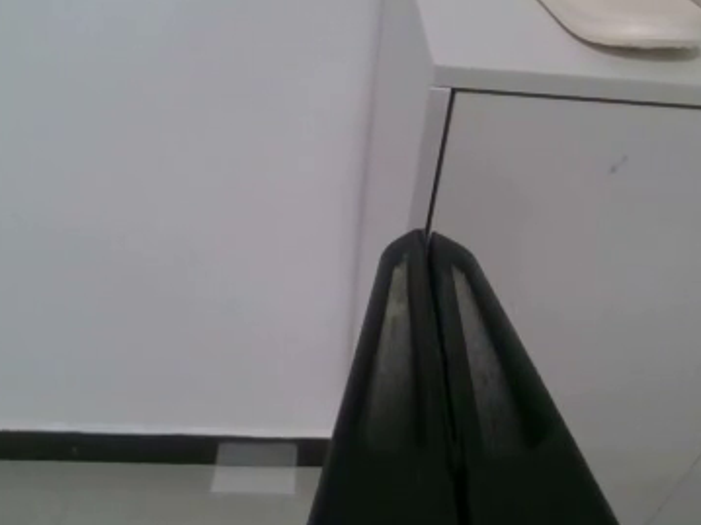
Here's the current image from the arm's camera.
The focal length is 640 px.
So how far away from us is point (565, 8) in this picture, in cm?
About 24cm

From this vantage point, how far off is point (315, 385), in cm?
About 73cm

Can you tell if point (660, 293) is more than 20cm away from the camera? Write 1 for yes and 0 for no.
1

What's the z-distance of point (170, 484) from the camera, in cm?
About 79cm

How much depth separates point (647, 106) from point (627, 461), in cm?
About 18cm

